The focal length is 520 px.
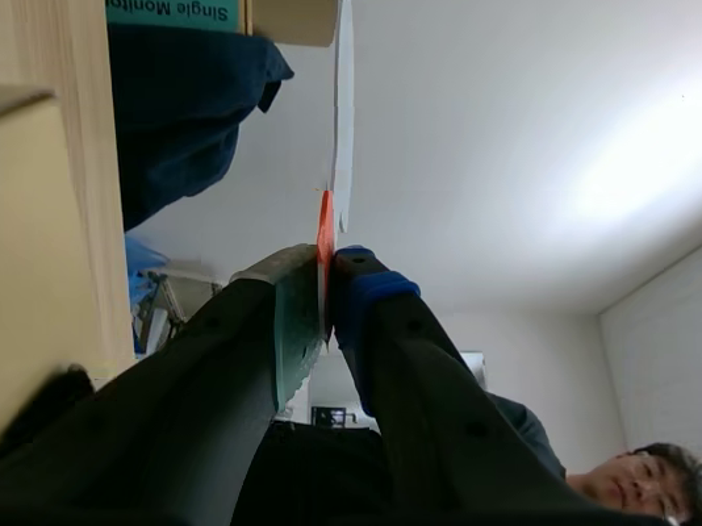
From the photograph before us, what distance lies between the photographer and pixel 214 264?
2.085m

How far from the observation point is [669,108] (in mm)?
1254

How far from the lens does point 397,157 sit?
4.805ft

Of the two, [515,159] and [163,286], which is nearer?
[515,159]

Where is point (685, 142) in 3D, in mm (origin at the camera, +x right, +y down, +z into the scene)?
(931, -335, 1363)

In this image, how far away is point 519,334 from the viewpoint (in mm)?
2467

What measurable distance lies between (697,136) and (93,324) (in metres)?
1.595

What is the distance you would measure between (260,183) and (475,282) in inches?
41.54

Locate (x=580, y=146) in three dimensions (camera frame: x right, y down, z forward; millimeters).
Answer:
(643, -326, 1397)

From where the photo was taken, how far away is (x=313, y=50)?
1132 mm

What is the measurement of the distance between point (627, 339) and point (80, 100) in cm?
242.2

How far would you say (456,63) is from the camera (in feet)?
3.804

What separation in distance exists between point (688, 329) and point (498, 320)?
2.699 feet

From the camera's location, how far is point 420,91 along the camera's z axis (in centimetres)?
123.9

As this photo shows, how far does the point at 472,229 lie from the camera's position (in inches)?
71.20

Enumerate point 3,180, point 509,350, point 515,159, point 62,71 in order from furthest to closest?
point 509,350, point 515,159, point 62,71, point 3,180

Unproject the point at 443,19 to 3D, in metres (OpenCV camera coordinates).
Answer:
(0.195, -0.514, 1.056)

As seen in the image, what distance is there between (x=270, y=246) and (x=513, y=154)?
94.9cm

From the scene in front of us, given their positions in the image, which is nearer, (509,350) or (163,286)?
(163,286)

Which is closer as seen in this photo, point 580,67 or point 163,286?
point 580,67

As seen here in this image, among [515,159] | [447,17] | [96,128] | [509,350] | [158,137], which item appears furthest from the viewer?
[509,350]

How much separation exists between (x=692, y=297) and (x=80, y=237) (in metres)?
2.228

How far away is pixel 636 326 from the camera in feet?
7.257
